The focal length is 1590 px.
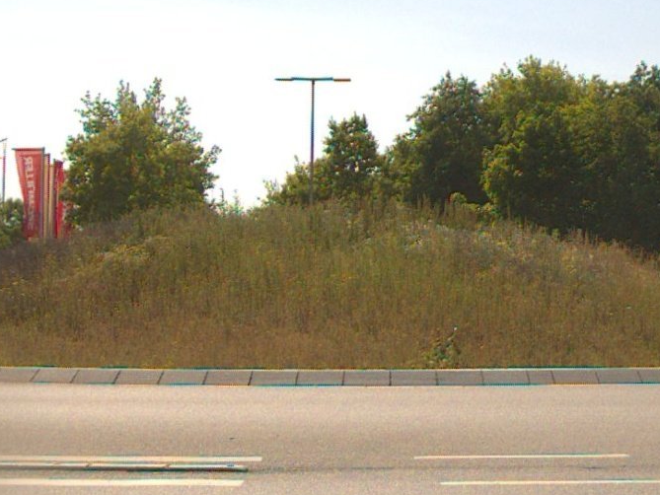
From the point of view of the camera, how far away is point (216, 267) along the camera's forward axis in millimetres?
27981

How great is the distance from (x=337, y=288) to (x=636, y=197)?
44483 mm

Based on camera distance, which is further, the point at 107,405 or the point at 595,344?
the point at 595,344

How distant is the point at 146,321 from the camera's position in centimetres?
2560

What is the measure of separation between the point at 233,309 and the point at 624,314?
6.04 m

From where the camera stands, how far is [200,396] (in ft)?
53.7

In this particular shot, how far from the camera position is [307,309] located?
81.6ft

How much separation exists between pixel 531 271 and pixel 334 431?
43.2 ft

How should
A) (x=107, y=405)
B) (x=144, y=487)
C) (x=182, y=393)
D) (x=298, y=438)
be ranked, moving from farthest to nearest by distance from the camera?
(x=182, y=393) → (x=107, y=405) → (x=298, y=438) → (x=144, y=487)

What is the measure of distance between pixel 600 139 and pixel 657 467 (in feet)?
199

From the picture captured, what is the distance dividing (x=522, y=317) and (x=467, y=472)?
13457 mm

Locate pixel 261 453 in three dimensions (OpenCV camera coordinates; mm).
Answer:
(-486, 1424, 11702)

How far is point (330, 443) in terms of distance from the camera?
12.2 metres

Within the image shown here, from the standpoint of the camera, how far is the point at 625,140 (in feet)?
227

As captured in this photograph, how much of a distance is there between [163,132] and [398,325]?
188 ft

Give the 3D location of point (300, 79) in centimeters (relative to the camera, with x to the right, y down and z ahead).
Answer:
(-98, -546, 5444)

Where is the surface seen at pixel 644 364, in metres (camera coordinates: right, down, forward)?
(3.78, 1.35, 18.98)

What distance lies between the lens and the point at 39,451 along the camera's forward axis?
12.1 m

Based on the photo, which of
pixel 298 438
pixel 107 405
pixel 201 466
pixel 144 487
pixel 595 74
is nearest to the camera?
pixel 144 487

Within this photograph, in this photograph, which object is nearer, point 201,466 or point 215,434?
point 201,466

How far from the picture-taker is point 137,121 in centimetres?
7888

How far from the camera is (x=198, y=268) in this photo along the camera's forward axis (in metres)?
28.4

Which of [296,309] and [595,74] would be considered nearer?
[296,309]
